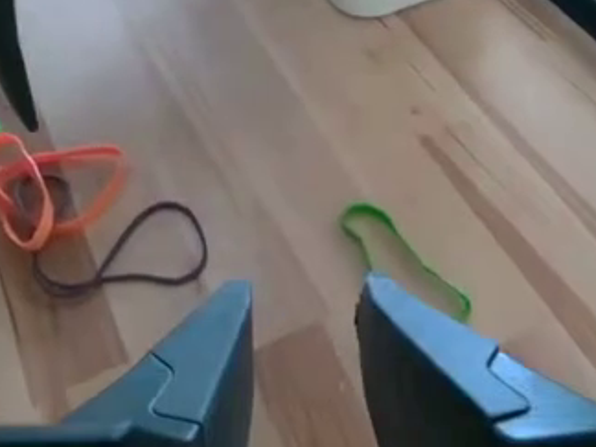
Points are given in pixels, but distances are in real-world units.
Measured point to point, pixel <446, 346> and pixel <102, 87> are 303mm apart.
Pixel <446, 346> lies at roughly 78mm from the camera.
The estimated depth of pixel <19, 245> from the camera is 275mm.
